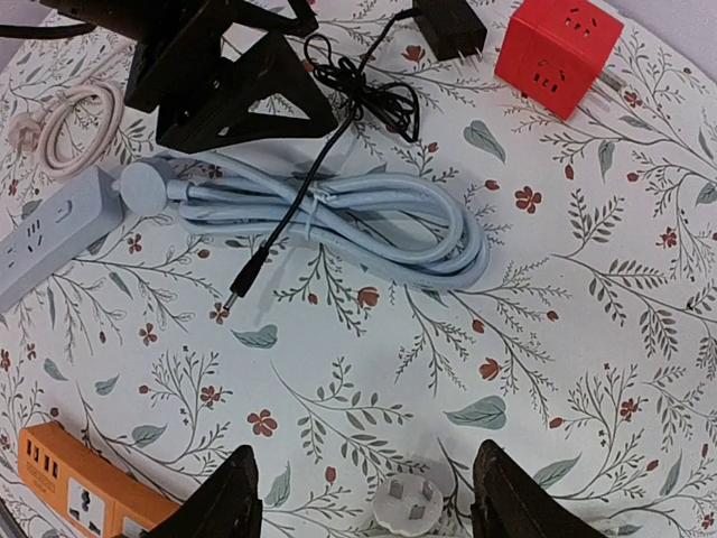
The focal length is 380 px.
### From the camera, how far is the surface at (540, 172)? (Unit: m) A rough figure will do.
~0.21 meters

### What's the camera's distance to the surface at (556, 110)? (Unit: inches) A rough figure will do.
~8 inches

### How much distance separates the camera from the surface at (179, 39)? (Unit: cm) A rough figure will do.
~11 centimeters

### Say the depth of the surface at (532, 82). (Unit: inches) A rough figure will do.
~8 inches

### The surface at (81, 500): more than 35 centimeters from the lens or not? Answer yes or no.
No

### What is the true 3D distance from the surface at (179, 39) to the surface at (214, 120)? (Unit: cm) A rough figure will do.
~4 centimeters

